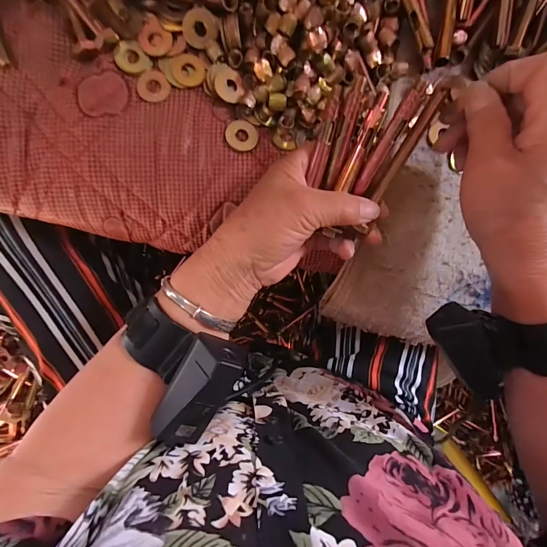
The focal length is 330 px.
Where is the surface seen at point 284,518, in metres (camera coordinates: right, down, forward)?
(0.006, 0.129, 0.174)

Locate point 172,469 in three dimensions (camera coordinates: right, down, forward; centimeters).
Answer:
(-6.0, 11.7, 19.7)

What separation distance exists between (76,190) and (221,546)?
246mm

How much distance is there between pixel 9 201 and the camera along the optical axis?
0.25 meters

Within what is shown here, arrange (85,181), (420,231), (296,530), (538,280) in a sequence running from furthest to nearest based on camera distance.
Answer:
(420,231), (85,181), (538,280), (296,530)

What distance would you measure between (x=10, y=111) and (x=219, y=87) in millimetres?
152

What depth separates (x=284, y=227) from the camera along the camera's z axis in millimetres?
206

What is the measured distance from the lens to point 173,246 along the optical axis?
28.4cm

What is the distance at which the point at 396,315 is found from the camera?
30.3 centimetres

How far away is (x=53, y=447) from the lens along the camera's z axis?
0.687ft

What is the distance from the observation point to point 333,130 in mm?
225

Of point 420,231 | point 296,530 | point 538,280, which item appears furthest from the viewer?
point 420,231

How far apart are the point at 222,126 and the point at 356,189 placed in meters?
0.12

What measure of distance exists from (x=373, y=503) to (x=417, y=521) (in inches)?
0.93

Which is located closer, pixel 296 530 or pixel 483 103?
pixel 296 530

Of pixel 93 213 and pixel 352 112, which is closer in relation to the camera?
pixel 352 112

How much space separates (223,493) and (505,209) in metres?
0.23

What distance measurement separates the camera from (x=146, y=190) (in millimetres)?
254

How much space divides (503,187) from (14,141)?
1.079 feet

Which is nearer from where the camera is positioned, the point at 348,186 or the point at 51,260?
the point at 348,186

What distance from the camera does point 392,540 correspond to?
0.17 metres

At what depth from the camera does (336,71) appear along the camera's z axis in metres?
0.24

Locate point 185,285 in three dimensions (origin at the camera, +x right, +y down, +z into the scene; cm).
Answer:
(-5.8, 0.8, 22.0)
